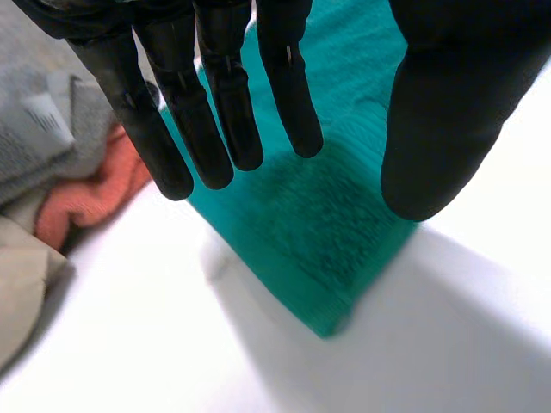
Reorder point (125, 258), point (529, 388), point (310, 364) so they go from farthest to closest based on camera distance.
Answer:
point (125, 258)
point (310, 364)
point (529, 388)

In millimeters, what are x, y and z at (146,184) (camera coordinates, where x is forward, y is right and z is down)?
(329, -126, -24)

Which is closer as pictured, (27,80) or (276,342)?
(276,342)

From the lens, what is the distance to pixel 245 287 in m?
0.214

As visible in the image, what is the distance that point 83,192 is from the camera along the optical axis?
296 millimetres

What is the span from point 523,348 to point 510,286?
2.9 centimetres

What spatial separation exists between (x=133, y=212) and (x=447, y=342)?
265 millimetres

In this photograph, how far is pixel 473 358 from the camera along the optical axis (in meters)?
0.151

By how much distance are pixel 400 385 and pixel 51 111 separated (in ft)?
0.954

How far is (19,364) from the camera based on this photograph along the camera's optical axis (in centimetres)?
24.1

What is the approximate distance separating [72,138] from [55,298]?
13.2 cm

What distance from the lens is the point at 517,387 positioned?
0.140 metres

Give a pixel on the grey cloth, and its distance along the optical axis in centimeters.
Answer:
(26, 164), 25.6 centimeters

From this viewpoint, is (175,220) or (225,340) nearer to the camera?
(225,340)

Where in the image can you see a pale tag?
(42, 123)

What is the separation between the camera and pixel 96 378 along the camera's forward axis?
0.213 m

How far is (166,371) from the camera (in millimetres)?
199

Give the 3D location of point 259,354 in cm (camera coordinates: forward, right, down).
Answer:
(18.5, -0.9, 8.0)

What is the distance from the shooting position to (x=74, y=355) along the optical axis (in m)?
0.229
